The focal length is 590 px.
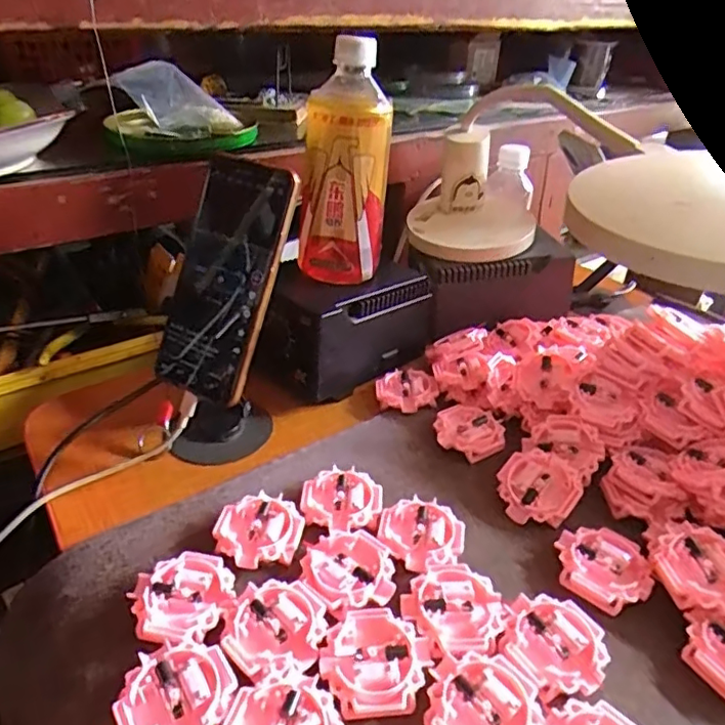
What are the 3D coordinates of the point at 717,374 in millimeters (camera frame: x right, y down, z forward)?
(258, 9, 427)

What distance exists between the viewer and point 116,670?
0.977 ft

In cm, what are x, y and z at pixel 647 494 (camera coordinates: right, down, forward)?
(19.1, 8.8, 39.4)

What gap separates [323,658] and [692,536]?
0.758 feet

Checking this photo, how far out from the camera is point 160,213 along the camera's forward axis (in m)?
0.497

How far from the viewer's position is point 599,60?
0.884 m

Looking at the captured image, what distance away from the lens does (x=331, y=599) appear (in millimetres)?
326

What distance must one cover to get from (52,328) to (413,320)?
1.135 ft

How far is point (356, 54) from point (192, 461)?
335 millimetres

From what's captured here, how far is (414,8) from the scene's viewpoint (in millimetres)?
582

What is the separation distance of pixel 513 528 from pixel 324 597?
0.456ft

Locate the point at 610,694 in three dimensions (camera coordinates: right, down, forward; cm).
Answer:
(12.6, 16.8, 29.8)

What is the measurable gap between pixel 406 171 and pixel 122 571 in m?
0.471

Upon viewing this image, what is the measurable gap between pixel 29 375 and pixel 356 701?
1.278 ft

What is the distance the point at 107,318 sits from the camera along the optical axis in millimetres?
567

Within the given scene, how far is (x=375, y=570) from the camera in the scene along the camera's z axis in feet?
1.116

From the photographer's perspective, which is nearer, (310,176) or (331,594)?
(331,594)

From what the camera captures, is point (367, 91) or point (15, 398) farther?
point (15, 398)

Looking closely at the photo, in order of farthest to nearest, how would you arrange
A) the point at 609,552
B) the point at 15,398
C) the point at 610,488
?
the point at 15,398 > the point at 610,488 > the point at 609,552

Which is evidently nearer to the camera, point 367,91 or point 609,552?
point 609,552

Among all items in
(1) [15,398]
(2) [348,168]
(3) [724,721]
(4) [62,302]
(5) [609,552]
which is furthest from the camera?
(4) [62,302]

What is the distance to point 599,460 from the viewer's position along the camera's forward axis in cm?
41.5

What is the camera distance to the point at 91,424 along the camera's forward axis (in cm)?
44.7
